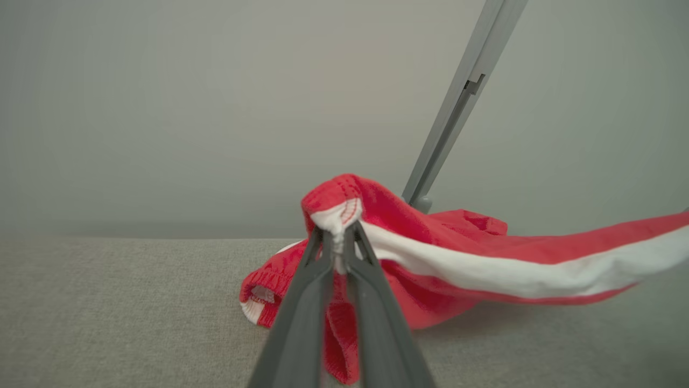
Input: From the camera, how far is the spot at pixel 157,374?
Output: 13.8 centimetres
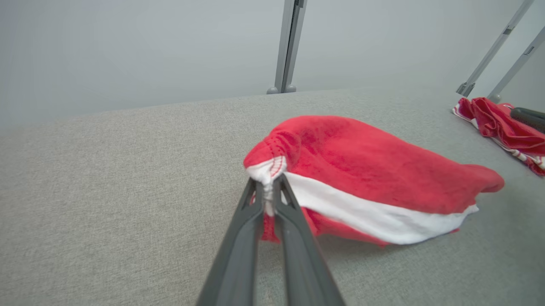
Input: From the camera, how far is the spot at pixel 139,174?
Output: 23.3 centimetres
